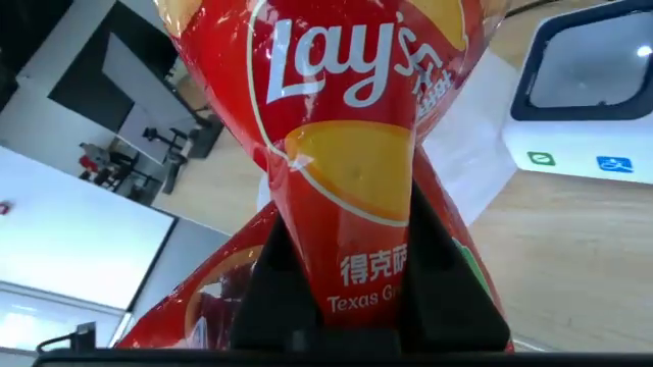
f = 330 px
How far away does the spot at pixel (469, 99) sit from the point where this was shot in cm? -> 29
